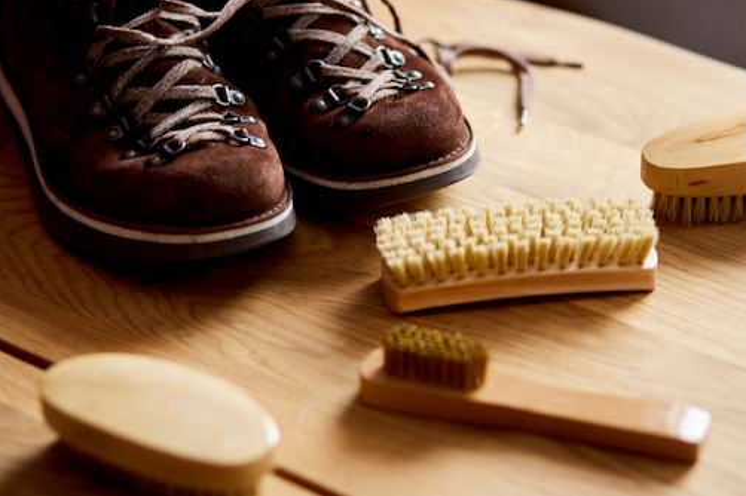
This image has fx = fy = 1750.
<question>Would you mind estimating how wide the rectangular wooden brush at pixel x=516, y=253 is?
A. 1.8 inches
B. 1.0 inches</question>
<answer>A</answer>
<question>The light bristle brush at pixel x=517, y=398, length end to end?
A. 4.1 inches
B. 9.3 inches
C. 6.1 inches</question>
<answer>C</answer>
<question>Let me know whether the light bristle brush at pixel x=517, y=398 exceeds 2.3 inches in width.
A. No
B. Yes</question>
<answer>A</answer>
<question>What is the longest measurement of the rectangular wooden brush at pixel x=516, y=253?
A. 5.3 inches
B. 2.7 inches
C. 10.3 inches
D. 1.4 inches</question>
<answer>A</answer>
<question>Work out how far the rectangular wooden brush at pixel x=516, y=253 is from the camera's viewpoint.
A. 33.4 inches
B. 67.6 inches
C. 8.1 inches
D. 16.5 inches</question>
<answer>A</answer>
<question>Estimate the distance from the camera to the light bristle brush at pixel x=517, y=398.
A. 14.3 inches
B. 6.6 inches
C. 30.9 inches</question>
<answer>C</answer>
